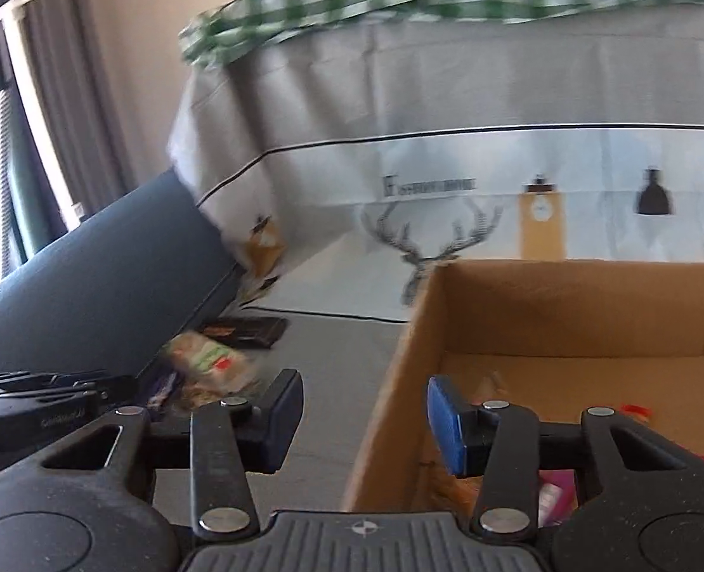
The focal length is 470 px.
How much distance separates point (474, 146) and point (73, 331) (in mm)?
535

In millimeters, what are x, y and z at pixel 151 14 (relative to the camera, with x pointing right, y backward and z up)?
(-436, -833, 578)

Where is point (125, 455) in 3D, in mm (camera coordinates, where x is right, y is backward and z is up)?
(-40, -73, -30)

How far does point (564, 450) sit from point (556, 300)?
325 millimetres

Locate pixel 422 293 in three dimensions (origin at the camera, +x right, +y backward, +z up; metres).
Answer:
(0.053, -0.353, -0.006)

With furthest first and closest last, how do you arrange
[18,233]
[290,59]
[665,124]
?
[18,233] > [290,59] > [665,124]

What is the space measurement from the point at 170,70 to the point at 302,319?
681 mm

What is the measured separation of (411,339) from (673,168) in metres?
0.487

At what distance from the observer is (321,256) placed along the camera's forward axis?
674mm

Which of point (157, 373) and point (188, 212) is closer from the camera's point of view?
point (157, 373)

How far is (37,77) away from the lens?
744mm

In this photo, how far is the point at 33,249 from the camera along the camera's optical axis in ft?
2.619

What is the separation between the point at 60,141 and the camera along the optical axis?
830 mm

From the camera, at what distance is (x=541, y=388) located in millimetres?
383

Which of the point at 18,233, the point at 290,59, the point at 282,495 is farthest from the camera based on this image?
the point at 18,233

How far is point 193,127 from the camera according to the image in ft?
2.071

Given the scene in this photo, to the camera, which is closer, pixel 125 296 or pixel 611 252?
pixel 125 296

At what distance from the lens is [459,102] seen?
0.595 meters

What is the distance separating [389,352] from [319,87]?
1.271ft

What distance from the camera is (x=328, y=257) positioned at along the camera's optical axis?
67.1 centimetres

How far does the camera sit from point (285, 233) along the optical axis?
2.287 feet

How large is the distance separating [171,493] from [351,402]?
0.191 m
